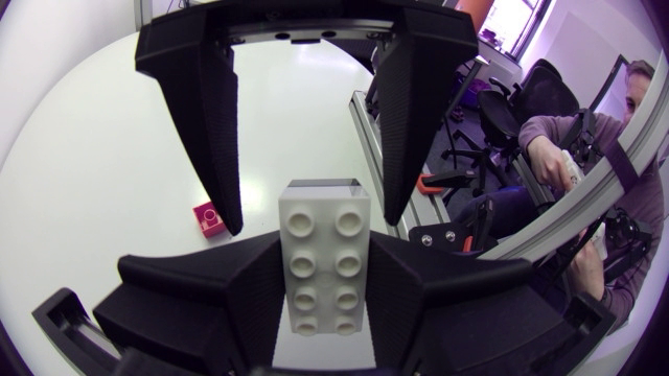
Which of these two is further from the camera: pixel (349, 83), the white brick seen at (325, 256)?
pixel (349, 83)
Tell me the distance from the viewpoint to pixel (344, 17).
8.1 centimetres
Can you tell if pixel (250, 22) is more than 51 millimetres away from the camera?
yes
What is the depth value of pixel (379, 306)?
6.6 centimetres
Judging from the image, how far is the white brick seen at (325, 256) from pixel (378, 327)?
3.2 centimetres
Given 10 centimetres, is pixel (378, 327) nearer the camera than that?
yes
